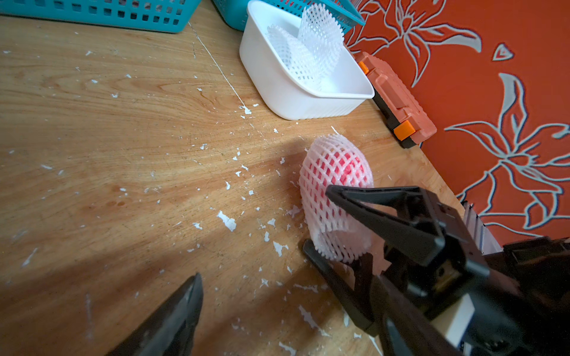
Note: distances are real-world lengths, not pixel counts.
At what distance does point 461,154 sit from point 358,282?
634mm

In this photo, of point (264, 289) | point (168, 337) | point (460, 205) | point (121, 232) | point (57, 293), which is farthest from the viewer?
point (460, 205)

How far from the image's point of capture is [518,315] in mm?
125

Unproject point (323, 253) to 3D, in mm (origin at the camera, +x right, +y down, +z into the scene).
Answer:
(35, 75, 197)

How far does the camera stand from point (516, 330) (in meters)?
0.125

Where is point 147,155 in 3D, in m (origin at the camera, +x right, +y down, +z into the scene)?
(-0.116, -0.013, 0.165)

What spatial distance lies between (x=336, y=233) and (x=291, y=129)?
0.158 meters

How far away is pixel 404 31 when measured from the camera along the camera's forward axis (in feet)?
2.107

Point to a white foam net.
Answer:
[335,182]

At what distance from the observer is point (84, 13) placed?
17.7 cm

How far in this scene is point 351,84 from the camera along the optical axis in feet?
1.350

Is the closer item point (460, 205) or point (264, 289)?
point (264, 289)

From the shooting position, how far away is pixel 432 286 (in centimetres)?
13.8

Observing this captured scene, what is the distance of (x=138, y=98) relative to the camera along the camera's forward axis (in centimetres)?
18.3

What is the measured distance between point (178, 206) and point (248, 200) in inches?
2.42

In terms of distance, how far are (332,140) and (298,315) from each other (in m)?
0.156

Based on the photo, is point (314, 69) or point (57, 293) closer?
point (57, 293)

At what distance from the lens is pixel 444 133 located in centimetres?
62.4
